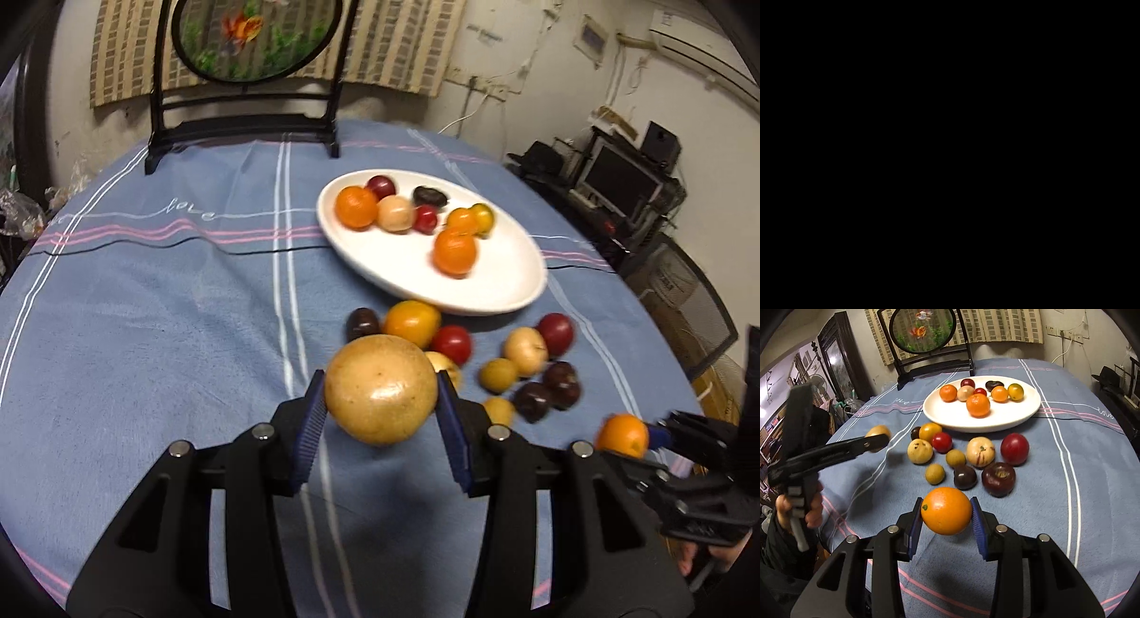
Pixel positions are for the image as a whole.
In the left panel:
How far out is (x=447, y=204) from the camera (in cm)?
36.0

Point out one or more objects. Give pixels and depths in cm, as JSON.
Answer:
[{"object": "big tan fruit", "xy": [381, 388], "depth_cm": 10.0}]

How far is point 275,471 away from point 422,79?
1.202m

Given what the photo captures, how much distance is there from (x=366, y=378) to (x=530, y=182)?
1.407m

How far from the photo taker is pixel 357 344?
116 millimetres

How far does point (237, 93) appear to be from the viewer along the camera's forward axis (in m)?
0.375

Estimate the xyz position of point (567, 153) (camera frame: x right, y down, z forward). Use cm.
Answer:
(97.5, -76.5, 113.6)

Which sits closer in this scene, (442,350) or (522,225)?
(442,350)

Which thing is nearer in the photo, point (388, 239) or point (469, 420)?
point (469, 420)

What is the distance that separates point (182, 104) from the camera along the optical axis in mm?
340

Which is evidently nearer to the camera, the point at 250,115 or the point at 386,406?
the point at 386,406

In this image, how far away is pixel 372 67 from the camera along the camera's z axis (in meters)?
0.826

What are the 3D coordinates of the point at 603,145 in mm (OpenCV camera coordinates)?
(1197, -827, 1037)

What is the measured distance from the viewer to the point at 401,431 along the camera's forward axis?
10.0 cm

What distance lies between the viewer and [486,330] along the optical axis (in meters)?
0.241

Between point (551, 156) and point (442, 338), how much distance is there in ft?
4.293

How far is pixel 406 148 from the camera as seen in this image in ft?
1.767

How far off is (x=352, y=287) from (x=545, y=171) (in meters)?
1.277
